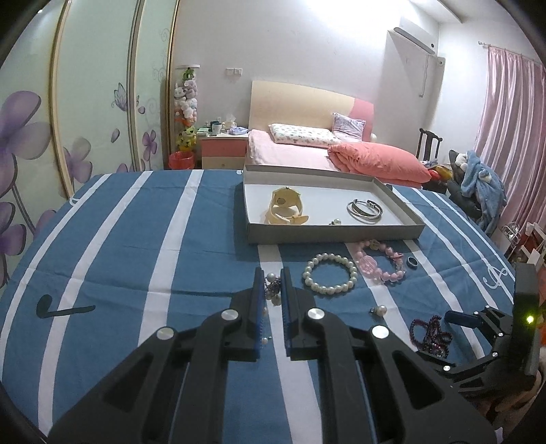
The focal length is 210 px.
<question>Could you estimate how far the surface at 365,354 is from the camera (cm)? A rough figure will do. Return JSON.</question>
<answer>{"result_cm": 6}</answer>
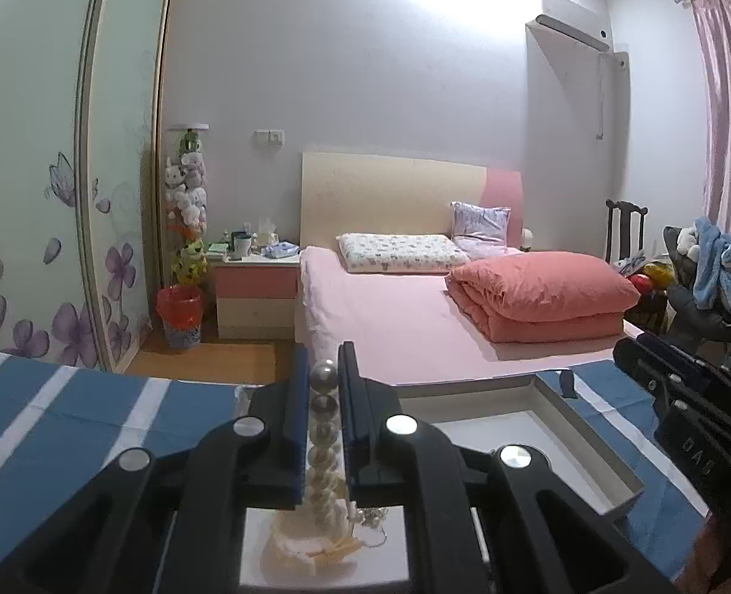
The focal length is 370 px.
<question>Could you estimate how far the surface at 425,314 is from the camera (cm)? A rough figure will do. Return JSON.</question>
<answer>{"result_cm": 142}</answer>
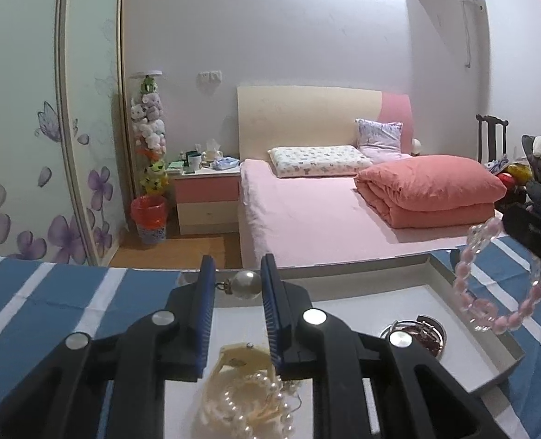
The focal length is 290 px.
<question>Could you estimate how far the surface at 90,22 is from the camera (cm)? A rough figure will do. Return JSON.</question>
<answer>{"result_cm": 114}</answer>
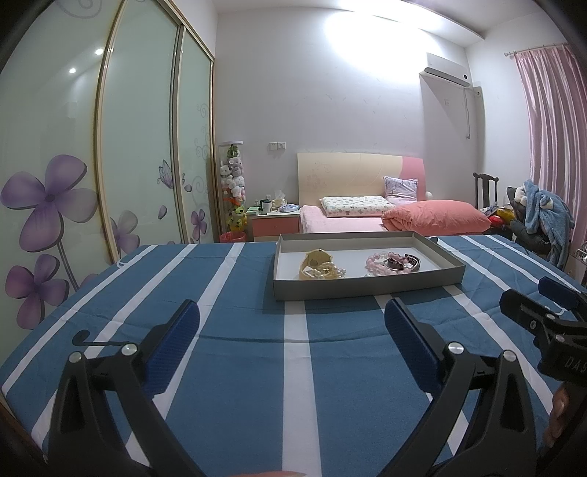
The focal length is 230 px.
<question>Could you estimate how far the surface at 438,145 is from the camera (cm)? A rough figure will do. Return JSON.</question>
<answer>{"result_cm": 217}</answer>
